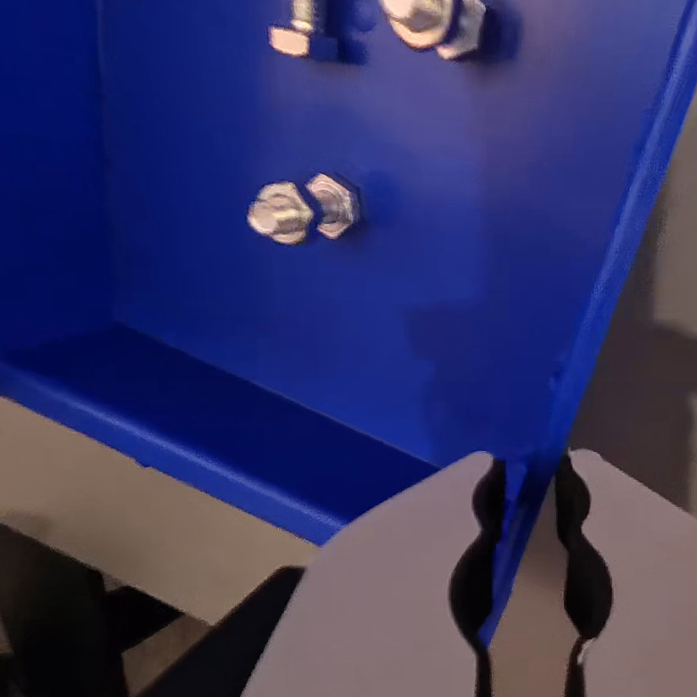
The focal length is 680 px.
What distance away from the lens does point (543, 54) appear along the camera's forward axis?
19.8cm

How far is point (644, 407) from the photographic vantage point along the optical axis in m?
0.21

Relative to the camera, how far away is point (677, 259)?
0.20 meters

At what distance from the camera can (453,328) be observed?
232mm

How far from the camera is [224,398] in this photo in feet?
0.91

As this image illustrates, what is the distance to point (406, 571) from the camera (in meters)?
0.09

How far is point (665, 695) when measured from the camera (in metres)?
0.06

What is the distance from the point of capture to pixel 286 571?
0.313 feet

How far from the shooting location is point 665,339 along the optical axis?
0.20 m
